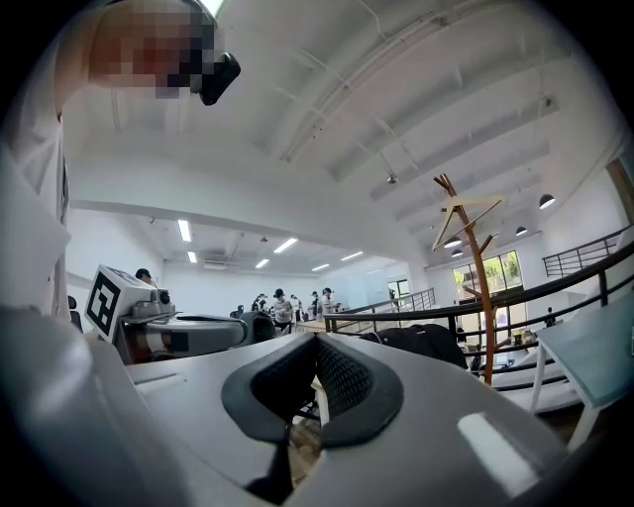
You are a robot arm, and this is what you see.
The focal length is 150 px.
Operator: Tell me the distance from the viewpoint to the surface at 353,184. (Unit: feet) Round it.
Robot: roughly 11 feet
Operator: What depth does the camera see the surface at 254,194 at? (Unit: feet) Round it.
Robot: roughly 6 feet
Operator: How far away from the viewer does the surface at 337,181 sit? (Unit: feet) Round it.
Robot: roughly 10 feet
Operator: what depth is the surface at 441,289 at
(Unit: feet) Round it.
Robot: roughly 18 feet
Operator: what is the distance from camera to the surface at 441,285 minus the distance to the surface at 388,160
(Unit: feet) Round it.
Robot: roughly 9 feet
Operator: Find the depth of the surface at 312,285. (Unit: feet) Round it.
Robot: roughly 23 feet
